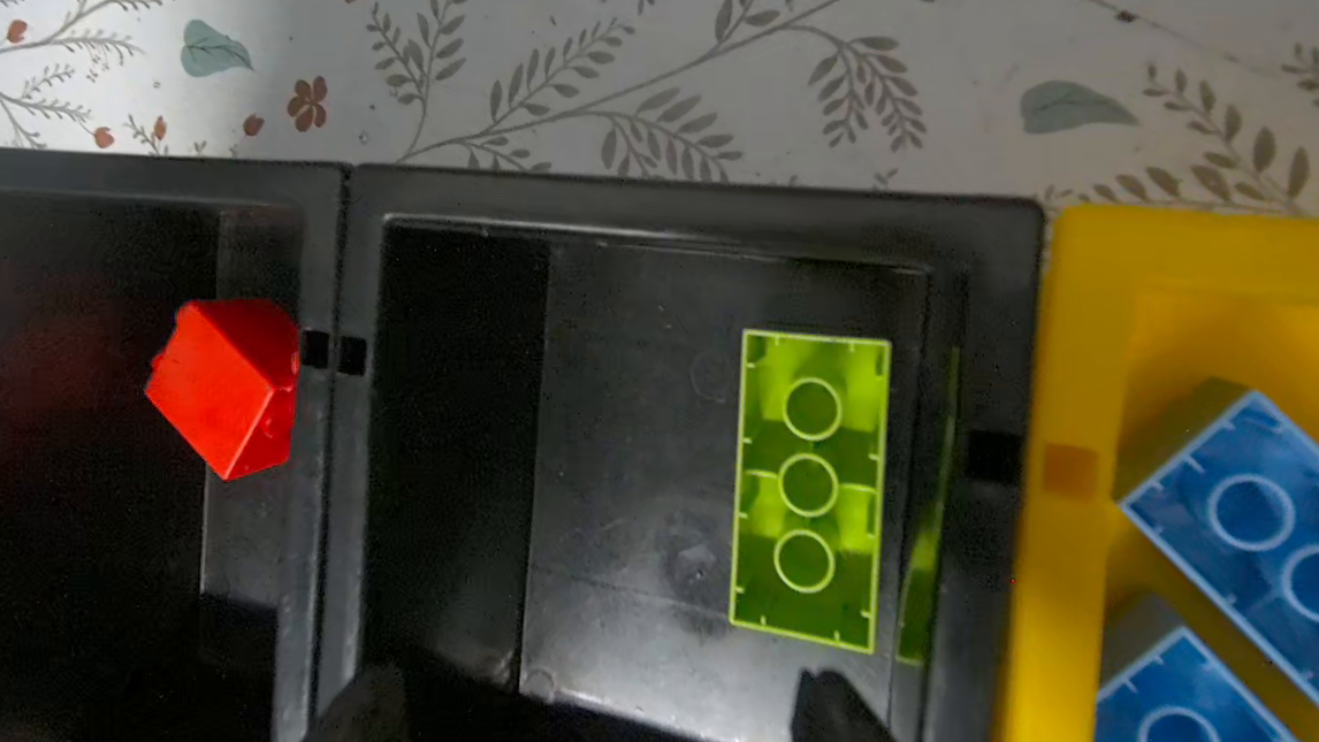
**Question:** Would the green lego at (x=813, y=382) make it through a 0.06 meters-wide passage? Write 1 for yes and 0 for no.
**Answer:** 1

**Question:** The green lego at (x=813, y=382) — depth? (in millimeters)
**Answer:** approx. 173 millimeters

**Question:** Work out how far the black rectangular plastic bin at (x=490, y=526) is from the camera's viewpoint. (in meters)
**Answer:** approx. 0.197 meters

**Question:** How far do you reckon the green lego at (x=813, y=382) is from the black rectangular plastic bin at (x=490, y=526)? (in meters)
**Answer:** approx. 0.088 meters

